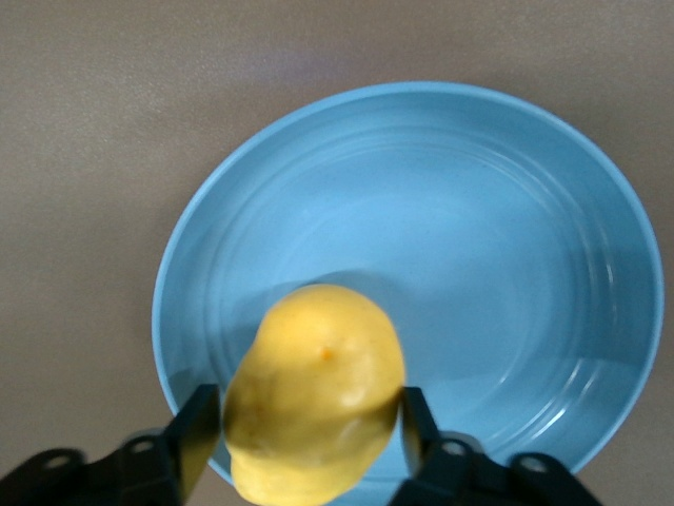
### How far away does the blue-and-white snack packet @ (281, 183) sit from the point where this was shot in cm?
No blue-and-white snack packet visible

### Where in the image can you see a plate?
(506, 275)

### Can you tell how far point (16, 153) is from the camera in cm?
15.9

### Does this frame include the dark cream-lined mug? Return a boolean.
False

